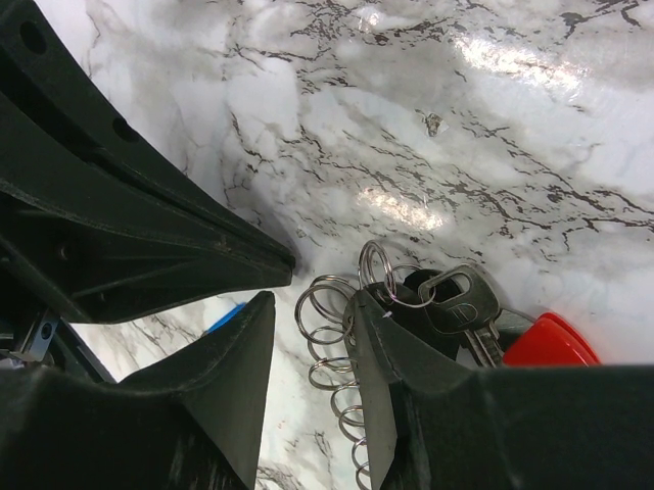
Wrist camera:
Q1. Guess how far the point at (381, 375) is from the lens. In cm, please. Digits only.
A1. 7.6

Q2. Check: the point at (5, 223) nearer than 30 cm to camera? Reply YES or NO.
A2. YES

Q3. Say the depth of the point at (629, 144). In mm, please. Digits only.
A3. 98

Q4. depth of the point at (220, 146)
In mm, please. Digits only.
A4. 187

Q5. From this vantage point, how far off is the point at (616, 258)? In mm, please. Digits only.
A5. 105

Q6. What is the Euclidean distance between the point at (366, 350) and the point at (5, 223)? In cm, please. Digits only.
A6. 10.5

